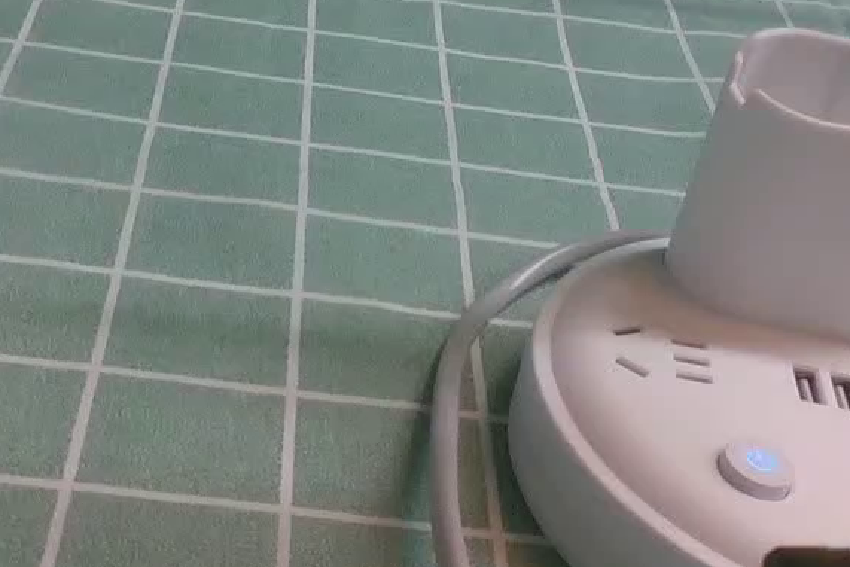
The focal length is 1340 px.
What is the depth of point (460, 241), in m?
0.402
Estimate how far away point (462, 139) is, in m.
0.450
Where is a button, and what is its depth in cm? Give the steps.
Pixel: (755, 469)
Endpoints: (720, 452), (790, 487)
Size in the image = √((790 − 720)² + (487 − 452)²) = 78 px
True size ≈ 1.6 cm
Depth = focal length × true size ÷ size in the image = 1340 × 1.6 ÷ 78 = 27.5 cm
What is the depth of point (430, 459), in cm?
32.0
